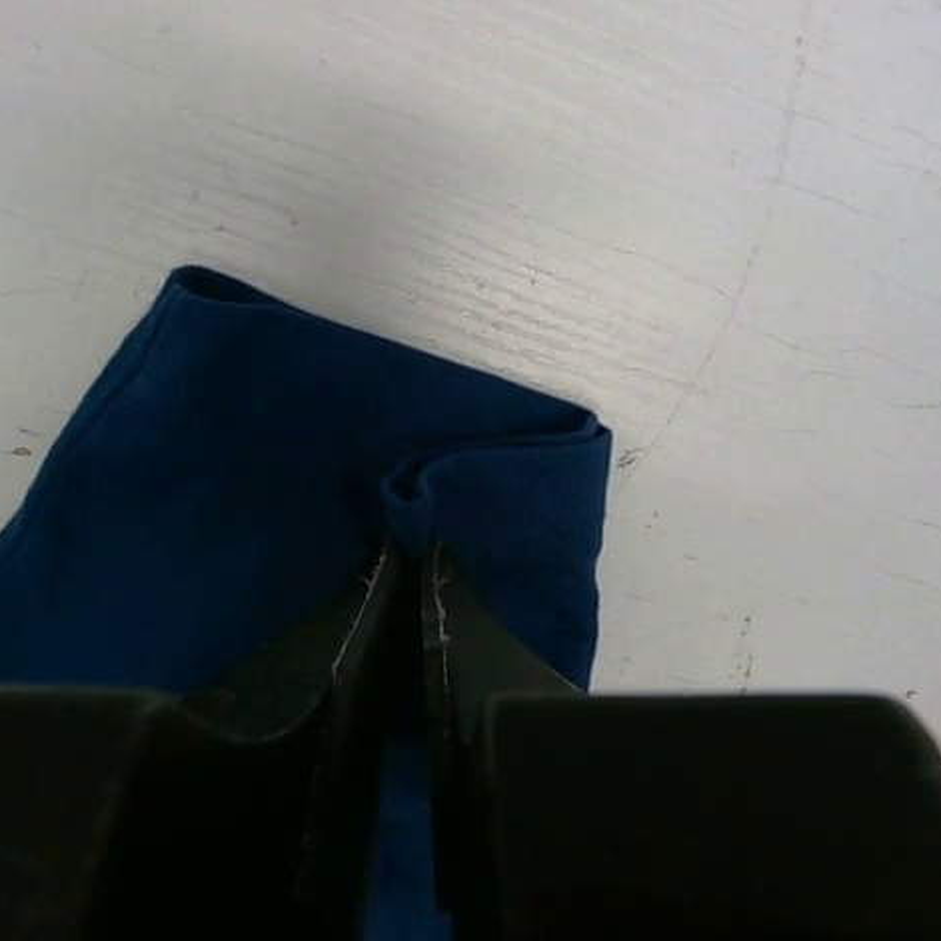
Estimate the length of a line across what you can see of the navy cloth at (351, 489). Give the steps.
Actual size ≈ 11.3 cm
Endpoints: (41, 473), (602, 502)
Apparent size = √((602 - 41)² + (502 - 473)²) = 562 px
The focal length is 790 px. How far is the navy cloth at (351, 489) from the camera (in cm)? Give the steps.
Distance from the camera = focal length · actual size / apparent size = 790 · 11.3 / 562 = 15.9 cm
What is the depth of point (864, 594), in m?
0.183
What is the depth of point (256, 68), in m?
0.142
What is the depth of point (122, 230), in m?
0.146
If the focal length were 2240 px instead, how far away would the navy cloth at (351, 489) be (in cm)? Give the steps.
Distance from the camera = focal length · actual size / apparent size = 2240 · 11.3 / 562 = 45.0 cm
